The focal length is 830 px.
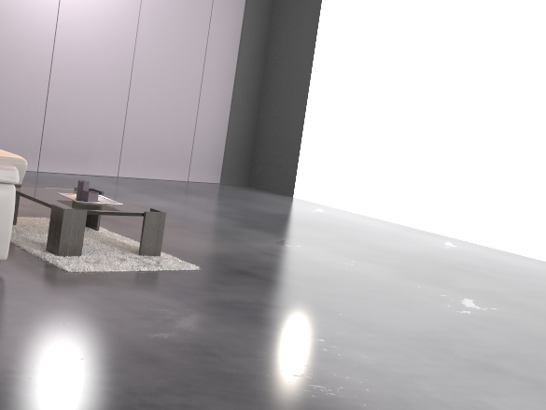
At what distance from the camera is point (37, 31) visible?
8.34m

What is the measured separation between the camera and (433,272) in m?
6.10

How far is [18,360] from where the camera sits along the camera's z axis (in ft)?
9.38

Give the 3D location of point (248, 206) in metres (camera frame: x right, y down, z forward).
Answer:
(-0.25, 0.02, 8.38)

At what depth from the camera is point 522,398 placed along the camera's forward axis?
3.40 meters

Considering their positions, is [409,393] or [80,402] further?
[409,393]

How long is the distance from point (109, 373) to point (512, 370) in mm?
1859

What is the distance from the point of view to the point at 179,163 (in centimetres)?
987

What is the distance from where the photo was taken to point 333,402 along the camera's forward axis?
2.98 meters

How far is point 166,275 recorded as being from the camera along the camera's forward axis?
4.61 meters

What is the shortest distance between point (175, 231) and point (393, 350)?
8.93ft

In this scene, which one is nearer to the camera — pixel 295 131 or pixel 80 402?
pixel 80 402

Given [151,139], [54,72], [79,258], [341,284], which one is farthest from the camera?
[151,139]

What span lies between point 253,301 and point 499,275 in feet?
9.18

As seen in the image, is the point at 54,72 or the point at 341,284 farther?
the point at 54,72

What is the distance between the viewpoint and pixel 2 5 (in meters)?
8.04

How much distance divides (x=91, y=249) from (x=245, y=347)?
1.76m

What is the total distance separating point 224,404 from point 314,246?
3.74 metres

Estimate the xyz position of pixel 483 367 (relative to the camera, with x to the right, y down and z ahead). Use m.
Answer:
(0.92, 0.71, 3.76)

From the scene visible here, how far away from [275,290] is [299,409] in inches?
71.1

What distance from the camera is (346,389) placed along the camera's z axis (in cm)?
314

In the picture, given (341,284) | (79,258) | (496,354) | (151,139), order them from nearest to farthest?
(496,354) < (79,258) < (341,284) < (151,139)

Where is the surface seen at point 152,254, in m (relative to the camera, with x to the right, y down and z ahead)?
(-0.73, 0.30, 5.01)
